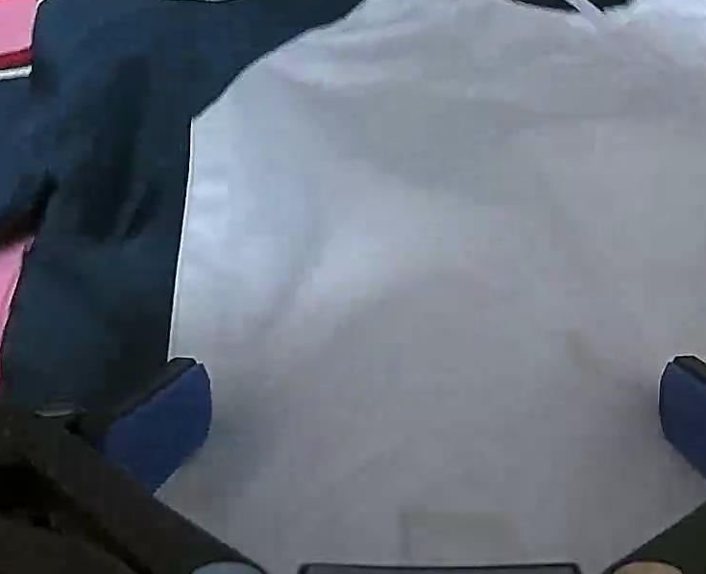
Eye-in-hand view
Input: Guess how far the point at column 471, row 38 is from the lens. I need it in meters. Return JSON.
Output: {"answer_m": 0.30}
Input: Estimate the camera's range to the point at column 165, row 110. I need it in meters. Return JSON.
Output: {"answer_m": 0.24}
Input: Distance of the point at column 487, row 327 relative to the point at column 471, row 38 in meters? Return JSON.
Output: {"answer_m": 0.19}
